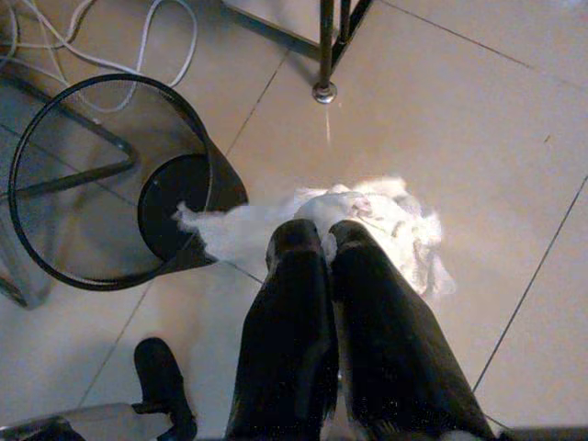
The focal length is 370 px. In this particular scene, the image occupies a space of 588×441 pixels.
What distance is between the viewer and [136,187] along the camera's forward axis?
2.317ft

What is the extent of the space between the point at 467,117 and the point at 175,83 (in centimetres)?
56.7

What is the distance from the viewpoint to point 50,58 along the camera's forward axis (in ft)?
2.600

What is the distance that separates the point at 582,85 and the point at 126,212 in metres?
0.876

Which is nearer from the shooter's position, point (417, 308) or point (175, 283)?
point (417, 308)

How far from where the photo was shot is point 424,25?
2.312 ft

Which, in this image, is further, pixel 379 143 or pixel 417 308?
pixel 379 143

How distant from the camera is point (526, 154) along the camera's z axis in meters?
0.657

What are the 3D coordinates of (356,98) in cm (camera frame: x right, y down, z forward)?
(11.7, -22.4, 69.5)

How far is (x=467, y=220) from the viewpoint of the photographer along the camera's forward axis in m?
0.652

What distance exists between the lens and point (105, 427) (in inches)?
16.32

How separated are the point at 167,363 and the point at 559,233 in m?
0.719

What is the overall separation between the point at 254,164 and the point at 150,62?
31.4 cm

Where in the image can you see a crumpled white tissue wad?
(400, 225)

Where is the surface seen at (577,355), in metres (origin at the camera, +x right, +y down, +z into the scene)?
(0.464, 0.226, 0.601)

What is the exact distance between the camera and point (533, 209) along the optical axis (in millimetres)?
642

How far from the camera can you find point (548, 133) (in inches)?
25.87

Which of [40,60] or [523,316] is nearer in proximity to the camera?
[523,316]
